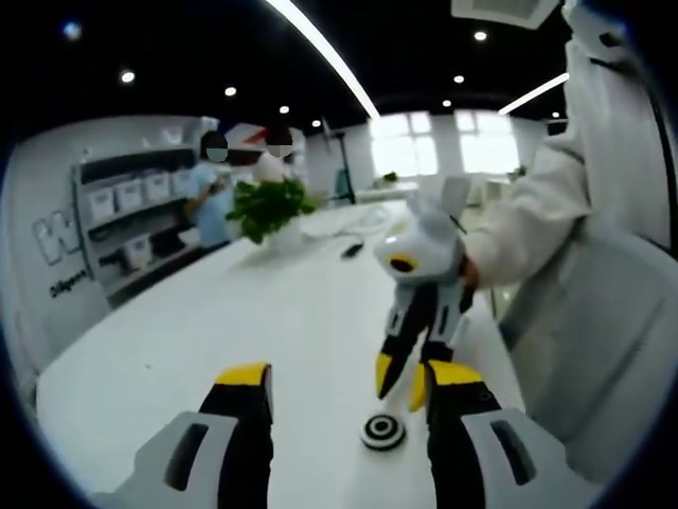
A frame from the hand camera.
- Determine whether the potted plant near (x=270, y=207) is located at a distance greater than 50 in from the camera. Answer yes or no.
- no
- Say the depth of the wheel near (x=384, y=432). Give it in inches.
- 6.2 in
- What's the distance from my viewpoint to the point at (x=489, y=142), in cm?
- 380.7 cm
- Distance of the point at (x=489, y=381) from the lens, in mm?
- 193 mm
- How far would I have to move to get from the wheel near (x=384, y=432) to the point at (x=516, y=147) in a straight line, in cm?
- 594.8 cm
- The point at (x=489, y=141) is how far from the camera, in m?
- 3.799 m
